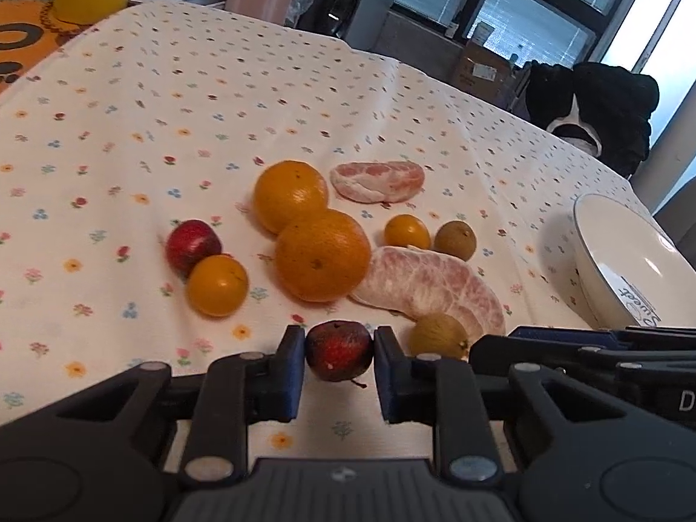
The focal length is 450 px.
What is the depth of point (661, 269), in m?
0.36
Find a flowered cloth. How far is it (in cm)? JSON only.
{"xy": [18, 280], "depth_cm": 15.3}
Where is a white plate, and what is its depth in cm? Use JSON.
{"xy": [636, 280], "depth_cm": 34.6}
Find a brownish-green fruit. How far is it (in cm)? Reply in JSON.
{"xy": [455, 239], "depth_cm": 25.9}
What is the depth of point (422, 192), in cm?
32.3
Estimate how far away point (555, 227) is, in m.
0.36
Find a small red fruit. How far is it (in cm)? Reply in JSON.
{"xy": [193, 242], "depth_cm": 18.3}
